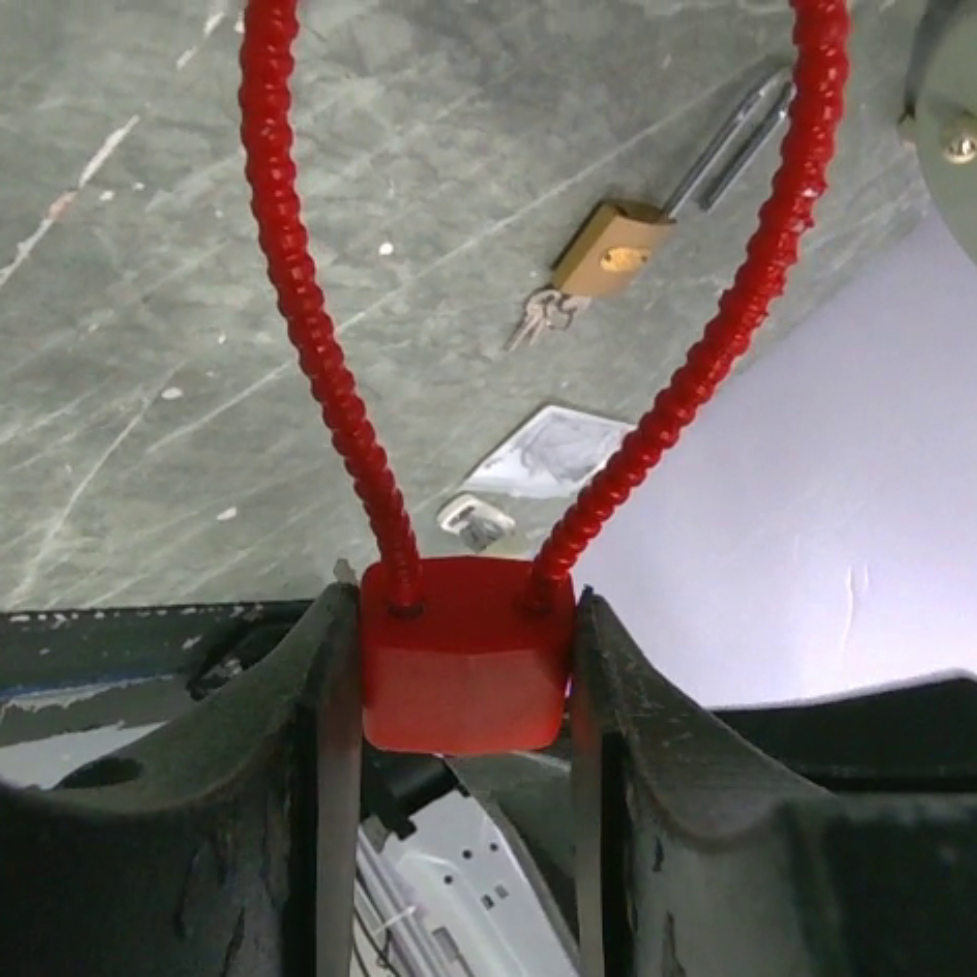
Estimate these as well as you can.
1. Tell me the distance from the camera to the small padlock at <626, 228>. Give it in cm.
40.2 centimeters
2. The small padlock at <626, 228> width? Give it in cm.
5.3 centimeters
